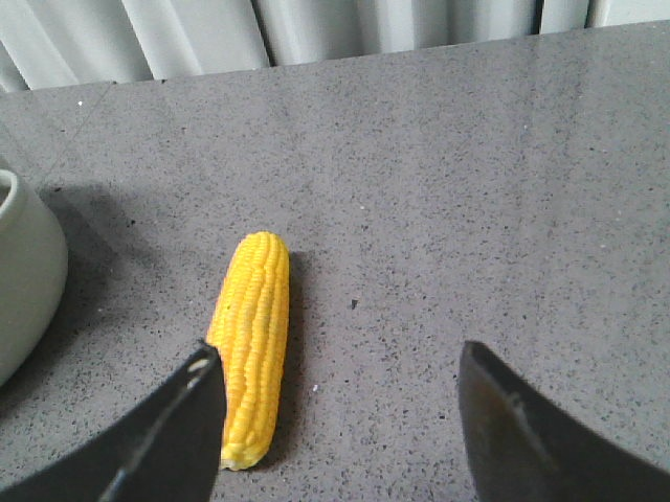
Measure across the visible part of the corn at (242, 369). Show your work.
Real size ≈ 15.3 cm
Opposite edges: (232, 470), (257, 233)
Apparent size = √((257 - 232)² + (470 - 233)²) = 238 px
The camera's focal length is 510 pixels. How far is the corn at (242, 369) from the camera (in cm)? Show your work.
Depth = focal length · real size / apparent size = 510 · 15.3 / 238 = 32.8 cm
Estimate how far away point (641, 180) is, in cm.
38.9
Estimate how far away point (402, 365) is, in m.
0.321
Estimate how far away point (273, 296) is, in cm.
32.6
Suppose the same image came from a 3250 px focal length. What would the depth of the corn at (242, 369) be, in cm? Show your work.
Depth = focal length · real size / apparent size = 3250 · 15.3 / 238 = 208.9 cm
